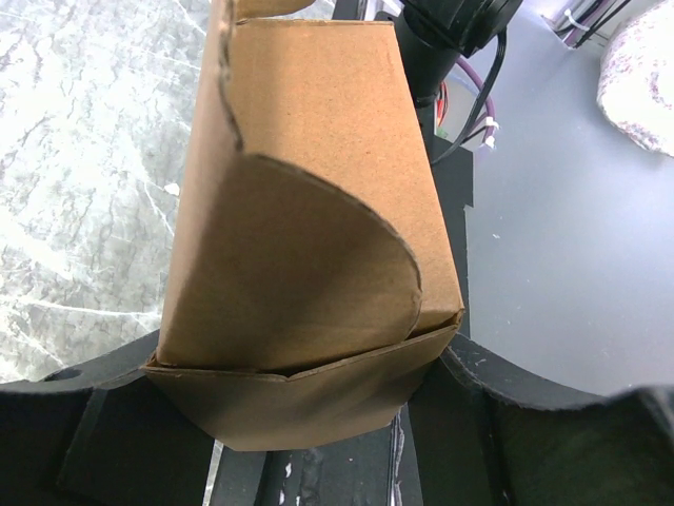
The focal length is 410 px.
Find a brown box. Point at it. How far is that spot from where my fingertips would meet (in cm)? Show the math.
Where the fingertips would meet: pixel (319, 304), depth ≈ 14.9 cm
Brown box: pixel (312, 308), depth ≈ 7.5 cm
Forward = object depth − fingertip depth = 7.5 − 14.9 = -7.4 cm
Right of the fingertips ≈ 0.2 cm
Down from the fingertips ≈ -0.8 cm
Distance = √(forward² + right² + down²) = √((-7.4)² + 0.2² + (-0.8)²) = 7.4 cm
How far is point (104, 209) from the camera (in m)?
0.247
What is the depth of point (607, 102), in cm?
49.6
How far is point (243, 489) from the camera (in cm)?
20.7
